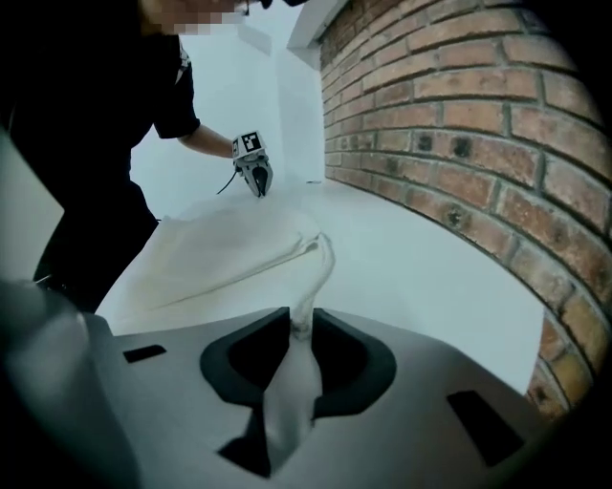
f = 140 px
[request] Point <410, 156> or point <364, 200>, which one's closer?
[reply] Point <410, 156>.
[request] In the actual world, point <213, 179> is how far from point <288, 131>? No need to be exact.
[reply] 47 cm.
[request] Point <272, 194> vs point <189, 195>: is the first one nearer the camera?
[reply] Yes.
